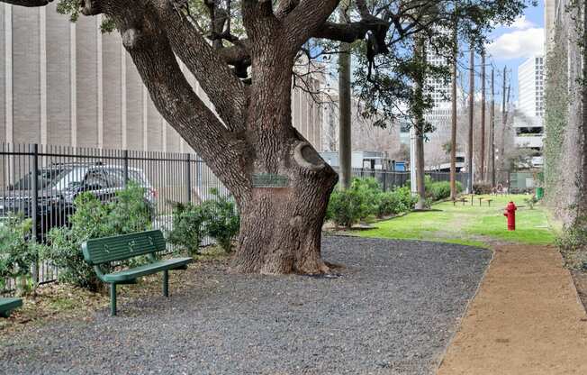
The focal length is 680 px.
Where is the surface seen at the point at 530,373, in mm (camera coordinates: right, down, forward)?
(1855, 1454, 5320)

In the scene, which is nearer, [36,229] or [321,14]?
[36,229]

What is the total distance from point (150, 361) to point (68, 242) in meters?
3.21

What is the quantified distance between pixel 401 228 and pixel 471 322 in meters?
13.4

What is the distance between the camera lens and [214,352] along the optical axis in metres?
6.00

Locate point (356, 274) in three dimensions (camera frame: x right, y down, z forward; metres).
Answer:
(1.02, 1.40, 10.98)

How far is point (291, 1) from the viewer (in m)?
11.7

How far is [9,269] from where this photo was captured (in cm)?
742

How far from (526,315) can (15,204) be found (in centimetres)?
711

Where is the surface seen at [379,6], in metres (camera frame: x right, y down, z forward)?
(2.30, -4.83, 18.20)

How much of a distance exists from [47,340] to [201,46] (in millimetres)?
5756

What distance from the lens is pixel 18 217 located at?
805 cm

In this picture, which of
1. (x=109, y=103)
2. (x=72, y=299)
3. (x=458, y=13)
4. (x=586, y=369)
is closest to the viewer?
(x=586, y=369)

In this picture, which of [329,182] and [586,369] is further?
[329,182]

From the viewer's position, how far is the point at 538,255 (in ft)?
43.9

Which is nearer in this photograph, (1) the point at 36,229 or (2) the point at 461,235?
(1) the point at 36,229

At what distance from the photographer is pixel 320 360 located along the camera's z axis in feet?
19.1

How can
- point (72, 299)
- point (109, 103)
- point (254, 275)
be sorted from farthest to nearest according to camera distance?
1. point (109, 103)
2. point (254, 275)
3. point (72, 299)

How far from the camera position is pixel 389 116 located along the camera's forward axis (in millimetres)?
17516

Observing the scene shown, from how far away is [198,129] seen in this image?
10586 mm

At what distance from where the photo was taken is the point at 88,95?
27.9m

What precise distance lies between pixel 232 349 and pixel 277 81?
5.66 metres

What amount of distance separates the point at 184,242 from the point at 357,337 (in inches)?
244
